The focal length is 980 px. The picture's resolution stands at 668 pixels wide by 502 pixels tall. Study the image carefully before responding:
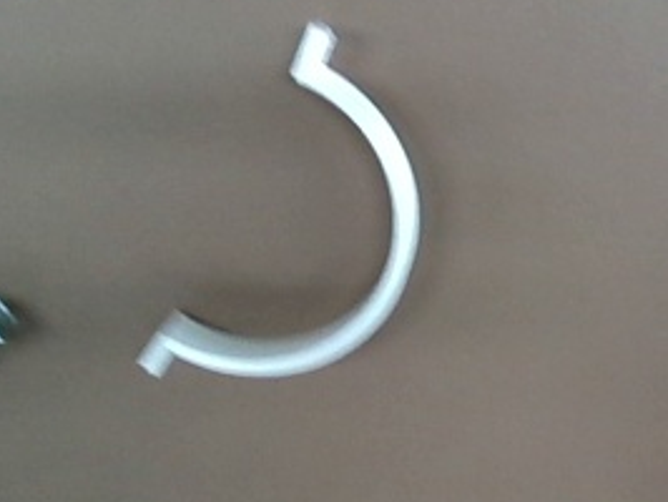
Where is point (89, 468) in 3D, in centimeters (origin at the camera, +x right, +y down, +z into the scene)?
(-13.1, 11.9, 55.9)

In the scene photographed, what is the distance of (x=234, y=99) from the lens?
48.5cm

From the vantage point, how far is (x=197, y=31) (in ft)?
1.57

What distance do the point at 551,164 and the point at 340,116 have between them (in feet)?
0.34

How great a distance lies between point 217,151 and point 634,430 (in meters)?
0.26

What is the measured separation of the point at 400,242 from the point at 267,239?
7.0 cm

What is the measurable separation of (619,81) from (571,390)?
0.16m

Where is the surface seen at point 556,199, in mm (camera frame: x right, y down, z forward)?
(109, -25, 470)

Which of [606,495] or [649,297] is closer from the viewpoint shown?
[649,297]

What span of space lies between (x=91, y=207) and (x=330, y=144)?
126 mm

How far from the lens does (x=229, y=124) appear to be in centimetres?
49.0

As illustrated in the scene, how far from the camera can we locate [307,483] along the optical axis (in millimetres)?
539

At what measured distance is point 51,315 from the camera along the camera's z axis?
1.757 feet

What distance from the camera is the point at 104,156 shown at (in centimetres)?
50.6

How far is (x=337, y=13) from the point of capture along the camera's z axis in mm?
465

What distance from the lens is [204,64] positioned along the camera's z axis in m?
0.48

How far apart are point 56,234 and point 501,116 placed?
233mm

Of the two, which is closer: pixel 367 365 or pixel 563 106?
pixel 563 106

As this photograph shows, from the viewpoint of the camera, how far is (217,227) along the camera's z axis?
1.659 ft

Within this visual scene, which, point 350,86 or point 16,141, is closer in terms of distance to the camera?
point 350,86

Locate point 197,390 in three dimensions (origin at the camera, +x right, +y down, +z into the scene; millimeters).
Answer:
(-70, 74, 534)
